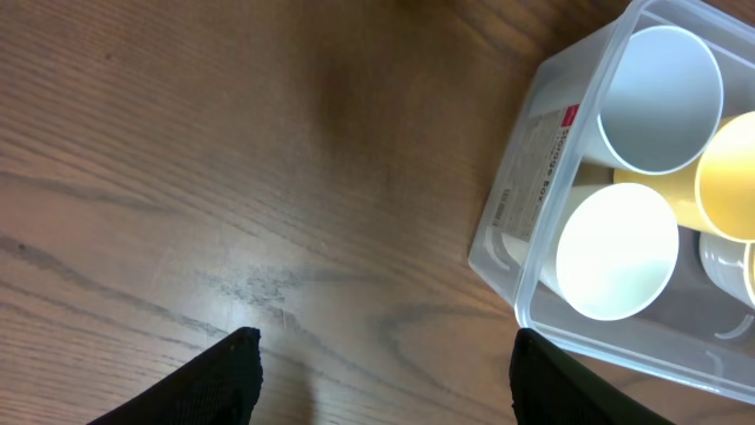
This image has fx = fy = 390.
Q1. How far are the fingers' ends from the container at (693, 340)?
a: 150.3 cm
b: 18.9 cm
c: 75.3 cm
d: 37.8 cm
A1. d: 37.8 cm

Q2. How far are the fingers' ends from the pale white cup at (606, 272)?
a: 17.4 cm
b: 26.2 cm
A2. a: 17.4 cm

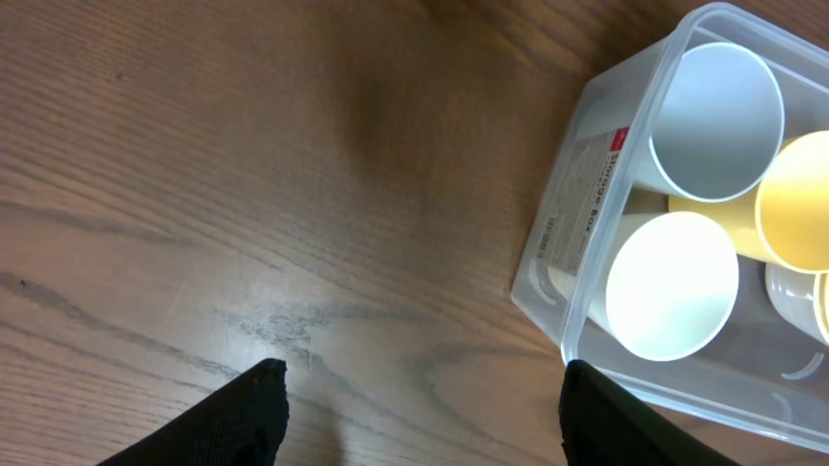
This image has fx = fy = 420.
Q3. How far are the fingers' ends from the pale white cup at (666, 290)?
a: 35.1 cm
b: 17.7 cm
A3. b: 17.7 cm

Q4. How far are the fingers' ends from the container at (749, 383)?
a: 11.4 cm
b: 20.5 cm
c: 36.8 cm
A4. c: 36.8 cm

